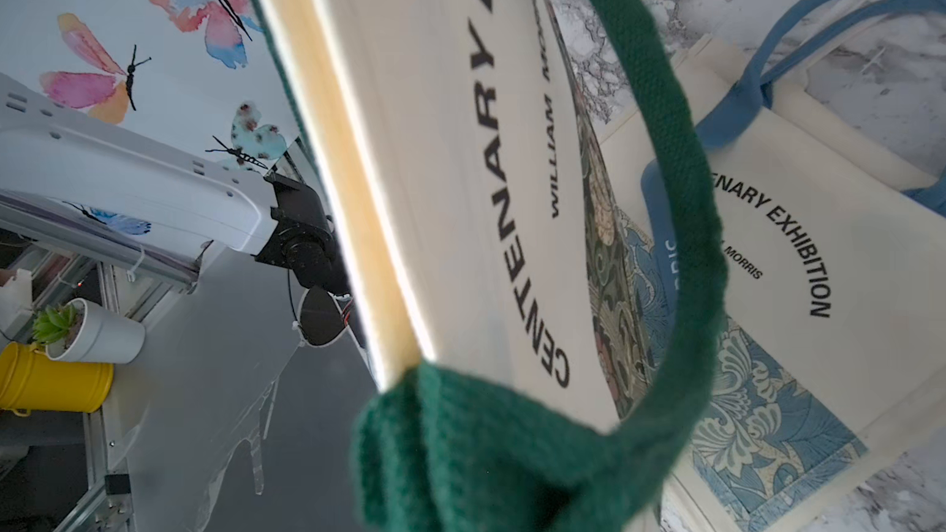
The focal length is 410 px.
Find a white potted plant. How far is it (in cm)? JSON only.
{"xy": [78, 331], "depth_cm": 62.0}
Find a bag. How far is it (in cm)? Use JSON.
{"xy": [891, 308], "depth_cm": 30.9}
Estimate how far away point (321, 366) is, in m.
0.529
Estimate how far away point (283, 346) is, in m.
0.567
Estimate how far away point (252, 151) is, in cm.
67.0
